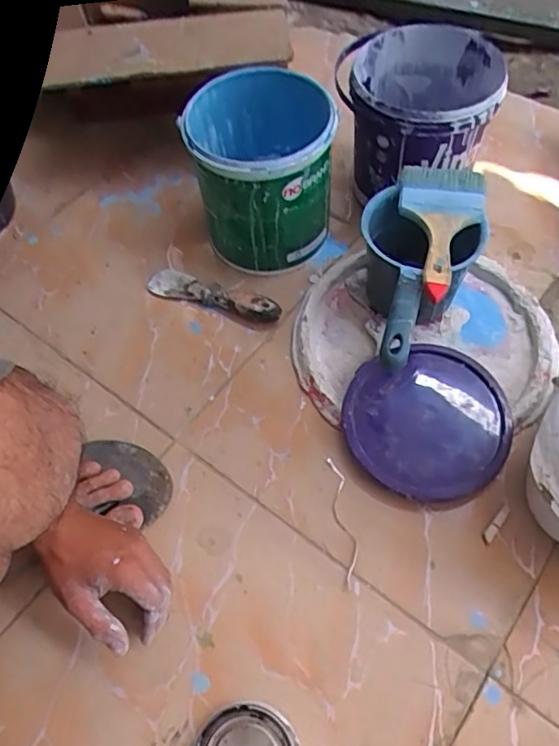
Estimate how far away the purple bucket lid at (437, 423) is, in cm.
65.4
